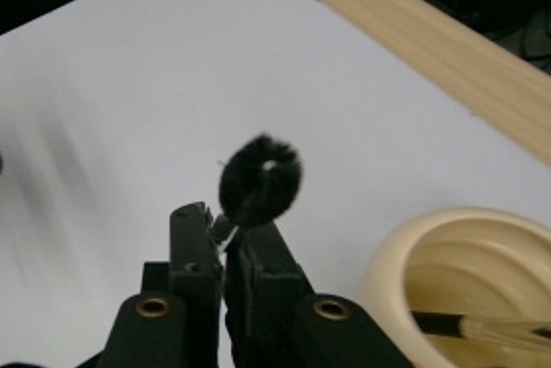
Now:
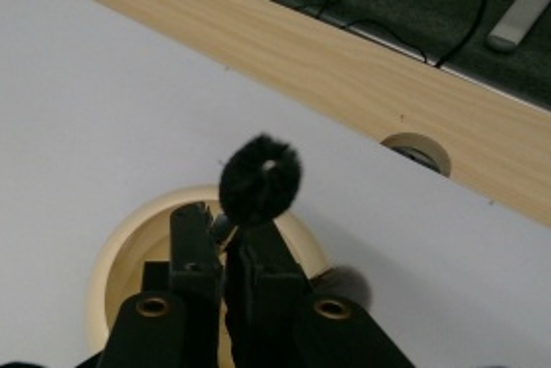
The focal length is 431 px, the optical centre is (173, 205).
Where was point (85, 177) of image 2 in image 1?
[318, 175]
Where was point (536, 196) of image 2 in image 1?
out of view
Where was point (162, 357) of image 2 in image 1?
on the gripper
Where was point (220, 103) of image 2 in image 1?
[462, 146]
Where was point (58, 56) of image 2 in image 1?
[305, 64]
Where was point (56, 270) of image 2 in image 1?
hidden
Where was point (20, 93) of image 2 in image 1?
[264, 88]
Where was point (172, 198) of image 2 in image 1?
[477, 215]
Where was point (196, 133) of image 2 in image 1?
[435, 167]
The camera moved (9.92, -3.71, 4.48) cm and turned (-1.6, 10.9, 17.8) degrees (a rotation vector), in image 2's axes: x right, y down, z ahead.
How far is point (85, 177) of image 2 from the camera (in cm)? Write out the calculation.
Same point in image 1: (318, 175)
Lens distortion: small
With the camera's turn undone = (318, 175) rotated by (1.6, -10.9, -17.8) degrees = (216, 136)
Parallax in x = 216 - 85 = 131 px
Pixels from centre = 216 - 173 = 43 px
Depth = (focal length * move right - pixels from centre * move ahead) / parallax = (431 * 9.92 - 43 * 4.48) / 131 = (4275.52 - 192.64) / 131 = 4082.88 / 131 = 31.2 cm
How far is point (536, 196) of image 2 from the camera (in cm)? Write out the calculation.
Same point in image 1: out of view, so can't triangulate
Estimated depth ≈ 28.0 cm
